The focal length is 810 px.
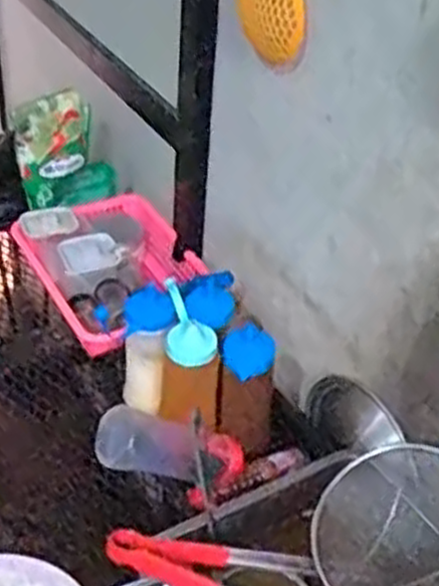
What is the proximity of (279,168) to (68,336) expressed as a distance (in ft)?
1.379

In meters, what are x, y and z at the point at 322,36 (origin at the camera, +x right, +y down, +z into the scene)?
(0.114, -0.283, 0.875)

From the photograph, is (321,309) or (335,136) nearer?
(335,136)

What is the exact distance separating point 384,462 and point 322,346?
203mm

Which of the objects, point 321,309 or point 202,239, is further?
point 202,239

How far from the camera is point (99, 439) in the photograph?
2.940 feet

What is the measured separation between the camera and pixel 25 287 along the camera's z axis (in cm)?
130.4

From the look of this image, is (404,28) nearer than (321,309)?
Yes

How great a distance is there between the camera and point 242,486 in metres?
0.940

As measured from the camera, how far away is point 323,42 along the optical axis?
877mm

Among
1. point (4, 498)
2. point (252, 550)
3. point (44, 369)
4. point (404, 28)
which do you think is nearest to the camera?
point (404, 28)

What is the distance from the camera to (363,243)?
3.032ft

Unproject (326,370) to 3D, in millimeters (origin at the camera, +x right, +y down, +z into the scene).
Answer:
(144, 103, 1073)

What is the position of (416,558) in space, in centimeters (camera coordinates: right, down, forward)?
(21.1, 28.4, 86.8)

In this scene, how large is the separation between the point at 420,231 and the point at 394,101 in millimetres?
137

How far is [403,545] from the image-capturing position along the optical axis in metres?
0.880

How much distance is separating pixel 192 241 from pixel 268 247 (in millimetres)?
201

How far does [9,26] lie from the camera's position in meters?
2.073

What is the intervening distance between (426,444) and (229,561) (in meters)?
0.248

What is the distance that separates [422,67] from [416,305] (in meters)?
0.253

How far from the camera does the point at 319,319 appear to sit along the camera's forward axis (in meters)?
1.059

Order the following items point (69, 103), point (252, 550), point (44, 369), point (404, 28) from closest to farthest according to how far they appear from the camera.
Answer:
1. point (404, 28)
2. point (252, 550)
3. point (44, 369)
4. point (69, 103)

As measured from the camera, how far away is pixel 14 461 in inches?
40.67
